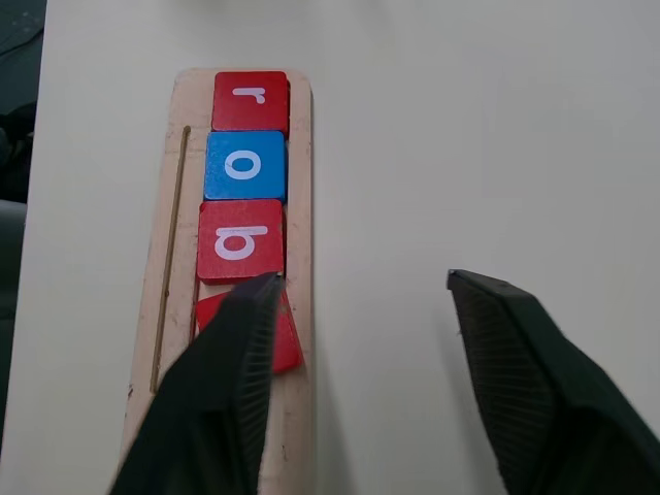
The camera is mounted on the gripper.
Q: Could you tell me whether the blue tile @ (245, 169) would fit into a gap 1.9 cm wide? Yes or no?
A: no
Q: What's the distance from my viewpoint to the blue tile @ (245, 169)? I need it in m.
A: 0.155 m
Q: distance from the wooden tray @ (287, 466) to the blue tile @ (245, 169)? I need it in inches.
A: 4.1 in
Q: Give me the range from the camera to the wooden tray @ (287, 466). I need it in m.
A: 0.121 m
